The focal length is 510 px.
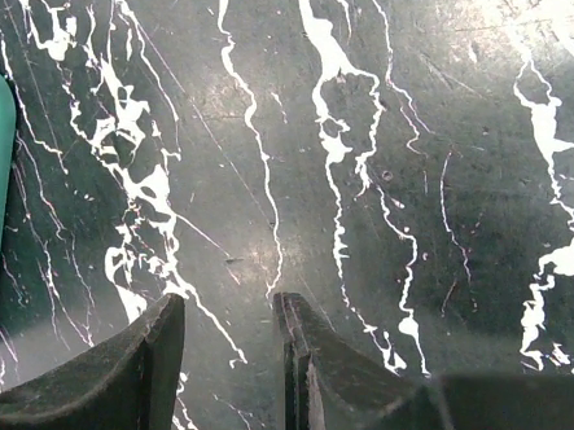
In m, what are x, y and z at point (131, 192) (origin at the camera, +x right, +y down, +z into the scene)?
(-0.073, -0.010, 0.234)

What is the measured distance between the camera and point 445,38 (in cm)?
15.6

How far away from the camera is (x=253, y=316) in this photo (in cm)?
21.8

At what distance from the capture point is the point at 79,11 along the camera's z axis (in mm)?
222

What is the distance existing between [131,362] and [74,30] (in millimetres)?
190

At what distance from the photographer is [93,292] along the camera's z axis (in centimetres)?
26.6

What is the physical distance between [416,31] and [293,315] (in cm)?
9.7

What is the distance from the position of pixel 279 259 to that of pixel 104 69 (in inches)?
4.51

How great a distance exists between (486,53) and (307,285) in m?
0.101

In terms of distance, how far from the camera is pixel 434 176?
0.549 feet

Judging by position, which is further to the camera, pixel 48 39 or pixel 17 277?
pixel 17 277

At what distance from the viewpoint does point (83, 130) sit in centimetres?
23.9

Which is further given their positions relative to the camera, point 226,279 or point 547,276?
point 226,279

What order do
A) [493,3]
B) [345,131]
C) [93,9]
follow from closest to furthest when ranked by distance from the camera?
[493,3]
[345,131]
[93,9]

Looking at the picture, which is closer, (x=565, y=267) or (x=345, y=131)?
(x=565, y=267)

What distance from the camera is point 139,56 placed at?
213 mm

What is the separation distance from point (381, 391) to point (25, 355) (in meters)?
0.314

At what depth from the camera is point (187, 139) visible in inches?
8.32

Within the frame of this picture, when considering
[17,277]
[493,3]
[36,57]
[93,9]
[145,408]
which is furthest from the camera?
[17,277]

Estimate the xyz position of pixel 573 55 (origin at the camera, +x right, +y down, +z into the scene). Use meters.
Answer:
(0.076, -0.043, 0.143)

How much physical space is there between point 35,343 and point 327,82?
0.251m

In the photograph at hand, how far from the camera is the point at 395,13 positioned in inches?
6.35

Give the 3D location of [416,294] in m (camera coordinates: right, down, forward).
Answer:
(0.045, 0.028, 0.180)
